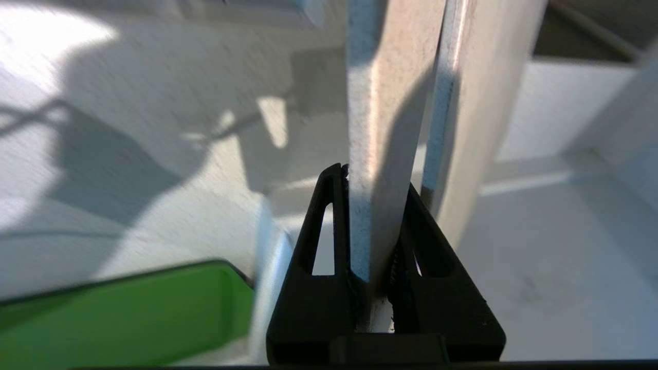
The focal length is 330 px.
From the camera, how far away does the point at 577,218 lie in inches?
18.53

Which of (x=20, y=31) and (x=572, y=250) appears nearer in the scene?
(x=20, y=31)

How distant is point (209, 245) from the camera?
16.18 inches

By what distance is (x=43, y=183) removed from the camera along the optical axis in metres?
0.273

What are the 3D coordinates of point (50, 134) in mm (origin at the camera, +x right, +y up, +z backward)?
(-212, 39, -249)

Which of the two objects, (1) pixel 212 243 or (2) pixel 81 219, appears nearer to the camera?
(2) pixel 81 219

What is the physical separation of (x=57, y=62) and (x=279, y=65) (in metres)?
0.157

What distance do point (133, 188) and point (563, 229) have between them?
528 millimetres

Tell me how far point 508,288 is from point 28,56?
0.477 m

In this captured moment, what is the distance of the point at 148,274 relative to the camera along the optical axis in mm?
396

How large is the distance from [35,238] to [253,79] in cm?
25.1

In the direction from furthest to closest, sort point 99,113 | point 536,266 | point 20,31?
1. point 536,266
2. point 99,113
3. point 20,31

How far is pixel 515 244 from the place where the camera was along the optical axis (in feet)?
1.369

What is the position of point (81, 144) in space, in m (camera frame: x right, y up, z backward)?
(-0.199, 0.033, -0.263)

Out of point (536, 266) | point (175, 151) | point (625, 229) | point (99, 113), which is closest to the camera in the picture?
point (99, 113)

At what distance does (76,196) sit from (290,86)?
214mm

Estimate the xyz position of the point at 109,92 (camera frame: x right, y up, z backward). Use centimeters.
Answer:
(-16.6, 7.0, -24.7)

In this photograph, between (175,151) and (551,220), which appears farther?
(551,220)

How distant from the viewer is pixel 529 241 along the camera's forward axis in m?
0.424

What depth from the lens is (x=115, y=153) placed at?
0.918 feet

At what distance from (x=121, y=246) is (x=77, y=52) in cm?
21.1

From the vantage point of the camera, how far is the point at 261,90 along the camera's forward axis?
297 millimetres

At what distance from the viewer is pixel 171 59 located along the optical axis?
0.816 feet
